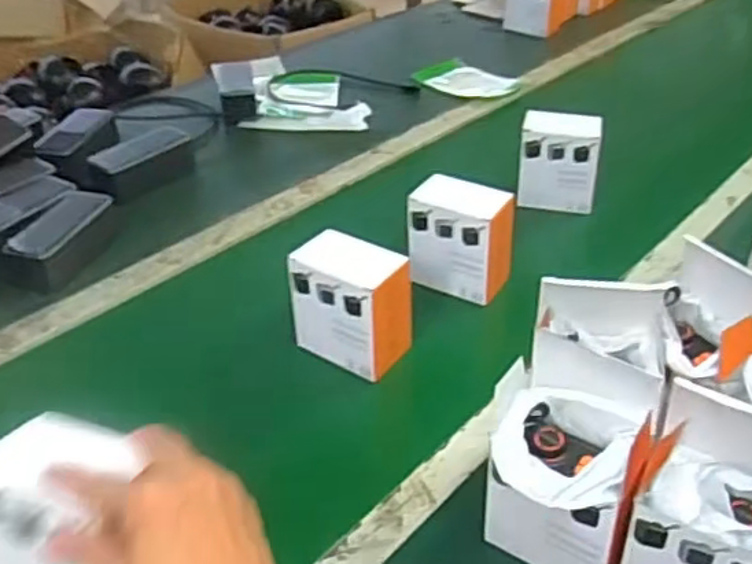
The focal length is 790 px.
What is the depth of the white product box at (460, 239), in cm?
87.6
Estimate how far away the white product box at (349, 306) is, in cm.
77.7
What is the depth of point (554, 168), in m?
1.01
